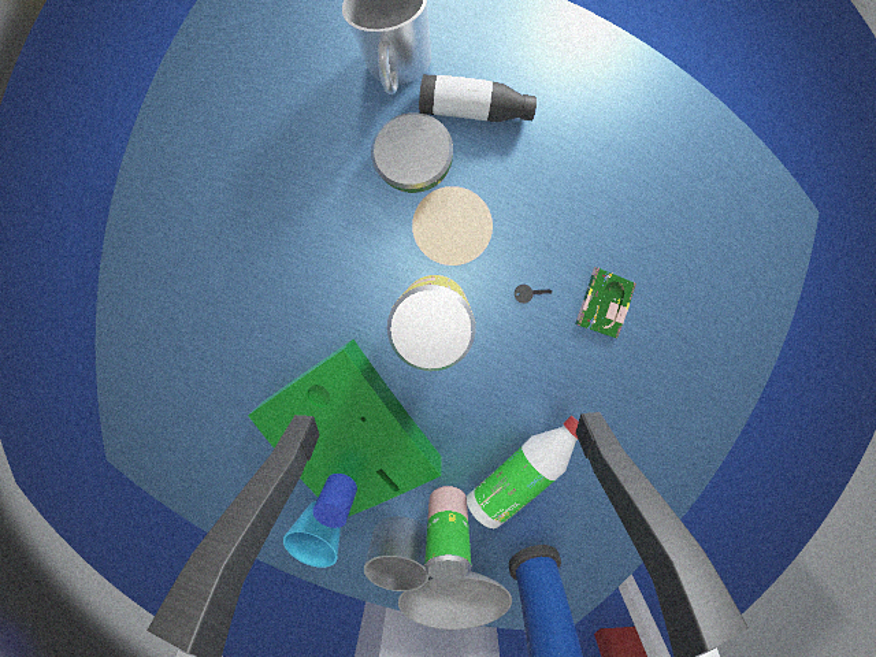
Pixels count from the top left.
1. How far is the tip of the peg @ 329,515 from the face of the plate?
5.9 centimeters
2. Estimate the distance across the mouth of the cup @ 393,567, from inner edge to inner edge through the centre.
8.6 centimeters
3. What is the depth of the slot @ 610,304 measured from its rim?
0.5 centimeters
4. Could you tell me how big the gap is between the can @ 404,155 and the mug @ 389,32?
2.5 centimeters
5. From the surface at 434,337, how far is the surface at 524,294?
14.7 centimeters
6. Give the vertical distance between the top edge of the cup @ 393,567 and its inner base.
7.6 centimeters
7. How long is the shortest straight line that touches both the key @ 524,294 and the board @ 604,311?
4.1 centimeters
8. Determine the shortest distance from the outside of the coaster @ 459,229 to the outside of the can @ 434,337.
1.3 centimeters
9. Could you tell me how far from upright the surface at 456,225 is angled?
90°
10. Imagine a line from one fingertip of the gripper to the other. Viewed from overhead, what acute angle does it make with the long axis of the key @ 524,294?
4°
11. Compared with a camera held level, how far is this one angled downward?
77°
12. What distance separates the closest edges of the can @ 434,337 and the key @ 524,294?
5.4 centimeters
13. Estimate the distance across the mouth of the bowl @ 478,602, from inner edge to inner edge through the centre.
18.6 centimeters
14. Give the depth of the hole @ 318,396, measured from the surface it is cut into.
0.5 centimeters
